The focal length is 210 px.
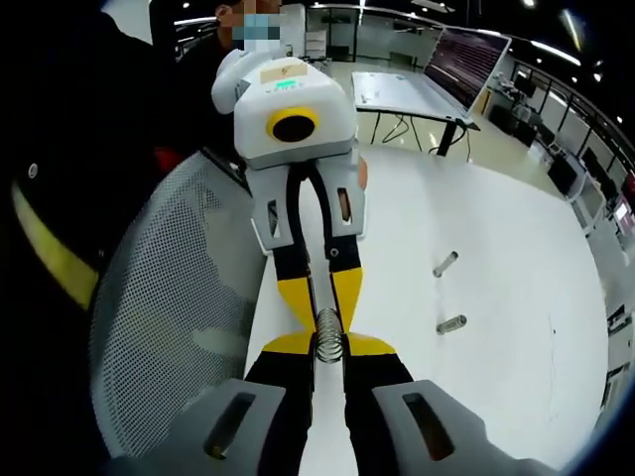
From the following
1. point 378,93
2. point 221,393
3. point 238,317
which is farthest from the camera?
point 378,93

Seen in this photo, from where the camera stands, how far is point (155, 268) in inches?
6.64

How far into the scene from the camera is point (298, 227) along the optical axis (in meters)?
0.15

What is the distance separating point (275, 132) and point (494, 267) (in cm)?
40.8

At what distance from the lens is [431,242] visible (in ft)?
1.07

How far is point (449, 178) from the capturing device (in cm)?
42.5

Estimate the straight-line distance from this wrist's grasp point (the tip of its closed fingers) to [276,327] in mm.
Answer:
154

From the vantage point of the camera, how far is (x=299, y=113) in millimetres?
87

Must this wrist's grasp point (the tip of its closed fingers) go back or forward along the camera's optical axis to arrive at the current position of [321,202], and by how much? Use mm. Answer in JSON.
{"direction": "forward", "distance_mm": 28}

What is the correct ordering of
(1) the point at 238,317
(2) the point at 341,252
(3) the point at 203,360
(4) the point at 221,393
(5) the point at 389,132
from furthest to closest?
(5) the point at 389,132, (1) the point at 238,317, (3) the point at 203,360, (2) the point at 341,252, (4) the point at 221,393

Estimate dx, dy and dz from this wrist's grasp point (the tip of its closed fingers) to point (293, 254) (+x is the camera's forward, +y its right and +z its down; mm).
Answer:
(13, -25, -54)

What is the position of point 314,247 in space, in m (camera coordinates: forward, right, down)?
(0.322, -0.017, 0.007)

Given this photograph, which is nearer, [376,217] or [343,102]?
[343,102]

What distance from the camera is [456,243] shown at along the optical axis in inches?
12.80

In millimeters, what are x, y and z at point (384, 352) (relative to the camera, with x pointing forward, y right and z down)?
(83, 27, 49)

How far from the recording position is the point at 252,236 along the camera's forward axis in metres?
0.30

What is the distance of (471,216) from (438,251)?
144mm

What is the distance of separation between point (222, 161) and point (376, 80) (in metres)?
0.49

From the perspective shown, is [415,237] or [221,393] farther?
[415,237]

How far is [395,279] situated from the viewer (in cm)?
29.1

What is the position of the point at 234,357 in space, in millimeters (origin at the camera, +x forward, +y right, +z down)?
(255, -133, 168)

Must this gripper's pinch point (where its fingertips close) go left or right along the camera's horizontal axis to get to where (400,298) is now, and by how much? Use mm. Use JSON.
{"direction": "right", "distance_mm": 101}

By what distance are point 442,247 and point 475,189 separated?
0.24 metres

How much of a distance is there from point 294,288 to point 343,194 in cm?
7.3

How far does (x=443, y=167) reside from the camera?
1.478 ft

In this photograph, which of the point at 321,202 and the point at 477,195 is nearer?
the point at 321,202

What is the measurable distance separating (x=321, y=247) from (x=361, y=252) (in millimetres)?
61
